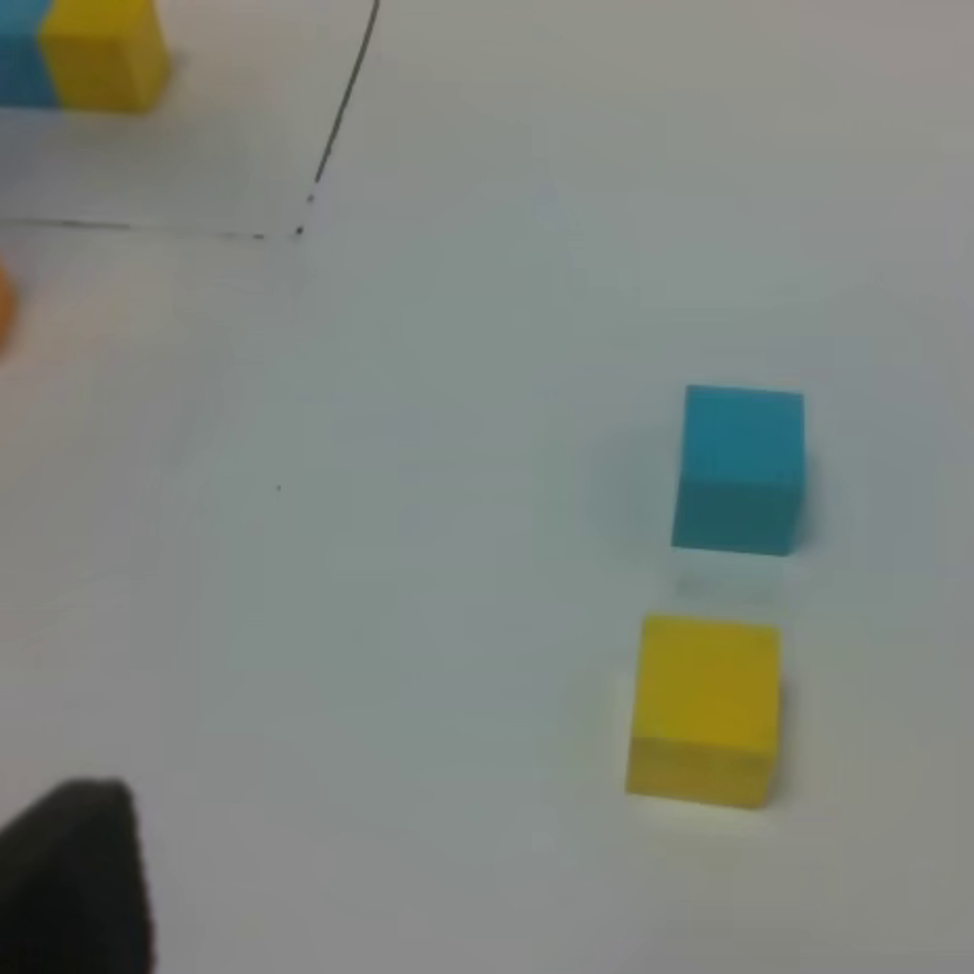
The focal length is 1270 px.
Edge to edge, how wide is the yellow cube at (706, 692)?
4 cm
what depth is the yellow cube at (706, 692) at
36 cm
